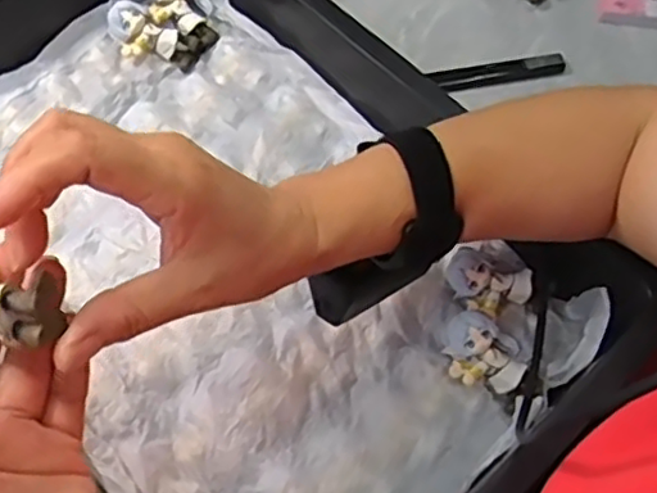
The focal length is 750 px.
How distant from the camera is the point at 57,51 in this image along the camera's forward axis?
1.719ft

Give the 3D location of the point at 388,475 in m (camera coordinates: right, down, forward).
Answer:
(0.032, 0.123, 0.403)

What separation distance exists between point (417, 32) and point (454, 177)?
0.798 feet

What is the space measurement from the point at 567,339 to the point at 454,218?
13.0 centimetres

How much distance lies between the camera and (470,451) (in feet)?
1.35

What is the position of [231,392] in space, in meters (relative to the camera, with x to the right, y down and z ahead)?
(-0.053, 0.080, 0.414)

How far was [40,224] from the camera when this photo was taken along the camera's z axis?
0.27 meters

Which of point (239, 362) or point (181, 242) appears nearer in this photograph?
point (181, 242)

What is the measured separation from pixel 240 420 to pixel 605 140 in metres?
0.24

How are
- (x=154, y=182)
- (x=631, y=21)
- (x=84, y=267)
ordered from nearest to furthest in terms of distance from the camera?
(x=154, y=182), (x=84, y=267), (x=631, y=21)

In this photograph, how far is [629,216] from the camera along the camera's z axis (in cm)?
36.3

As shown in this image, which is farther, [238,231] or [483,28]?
[483,28]

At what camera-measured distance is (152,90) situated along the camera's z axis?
524mm

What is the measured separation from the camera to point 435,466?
40.8cm

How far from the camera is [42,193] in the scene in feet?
0.81

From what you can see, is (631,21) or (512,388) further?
(631,21)

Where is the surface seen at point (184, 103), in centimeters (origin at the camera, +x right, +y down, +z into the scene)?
(-9.8, -9.7, 51.4)

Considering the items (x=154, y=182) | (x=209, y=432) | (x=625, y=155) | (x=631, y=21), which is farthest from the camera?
(x=631, y=21)

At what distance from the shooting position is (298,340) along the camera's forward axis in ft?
1.42

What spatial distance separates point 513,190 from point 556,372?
11.9cm

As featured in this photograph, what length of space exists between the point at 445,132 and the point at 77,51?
29.5 centimetres

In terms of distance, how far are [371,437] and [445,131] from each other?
0.17m

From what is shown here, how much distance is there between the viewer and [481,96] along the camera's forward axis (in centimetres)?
53.9
